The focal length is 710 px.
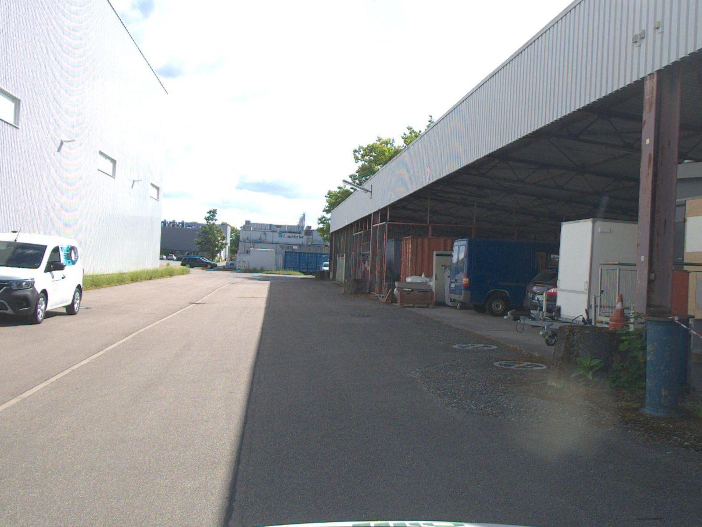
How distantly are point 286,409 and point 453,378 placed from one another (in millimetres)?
2875

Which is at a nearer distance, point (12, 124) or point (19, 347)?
point (19, 347)

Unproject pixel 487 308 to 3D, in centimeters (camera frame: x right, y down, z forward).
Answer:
(420, 132, 2174)

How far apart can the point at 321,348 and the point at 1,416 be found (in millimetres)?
6217

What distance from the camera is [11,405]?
25.2ft

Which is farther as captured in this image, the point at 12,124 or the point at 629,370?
the point at 12,124

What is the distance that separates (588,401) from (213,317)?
1311 cm

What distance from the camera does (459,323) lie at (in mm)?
18165

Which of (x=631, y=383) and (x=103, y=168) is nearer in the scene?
(x=631, y=383)

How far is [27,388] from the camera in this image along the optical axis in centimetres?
854

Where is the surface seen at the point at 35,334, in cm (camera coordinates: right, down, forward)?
(-593, 128, 1352)

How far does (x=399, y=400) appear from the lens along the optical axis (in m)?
7.98

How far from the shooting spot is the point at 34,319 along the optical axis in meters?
14.7

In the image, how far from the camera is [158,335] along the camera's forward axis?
14496 mm

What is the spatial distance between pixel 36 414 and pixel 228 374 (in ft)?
9.33

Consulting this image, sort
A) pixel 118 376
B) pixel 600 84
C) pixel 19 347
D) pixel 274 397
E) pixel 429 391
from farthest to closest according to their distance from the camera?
pixel 19 347 > pixel 600 84 > pixel 118 376 > pixel 429 391 > pixel 274 397

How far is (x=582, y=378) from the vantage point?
8563 mm

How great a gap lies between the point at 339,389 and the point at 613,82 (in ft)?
18.8

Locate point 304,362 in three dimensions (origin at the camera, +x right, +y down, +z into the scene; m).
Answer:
(-0.71, 1.45, 10.86)

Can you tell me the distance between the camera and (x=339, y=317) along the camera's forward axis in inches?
775

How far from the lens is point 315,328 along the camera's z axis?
54.1ft

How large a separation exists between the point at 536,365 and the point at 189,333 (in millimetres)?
7507

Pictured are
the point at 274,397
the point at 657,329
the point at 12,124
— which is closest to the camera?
the point at 657,329
